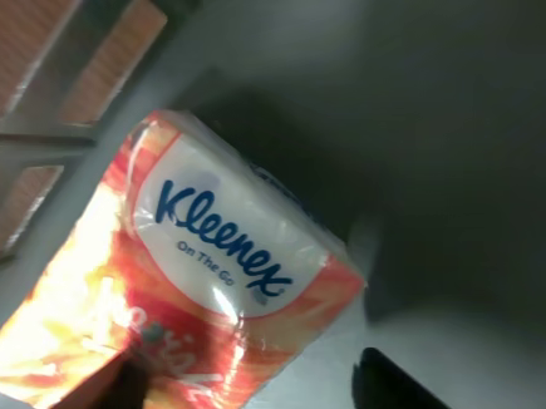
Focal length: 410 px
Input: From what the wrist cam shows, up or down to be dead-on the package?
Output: Camera frame says up.
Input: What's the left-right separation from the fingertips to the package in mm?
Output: Around 8mm to the left.
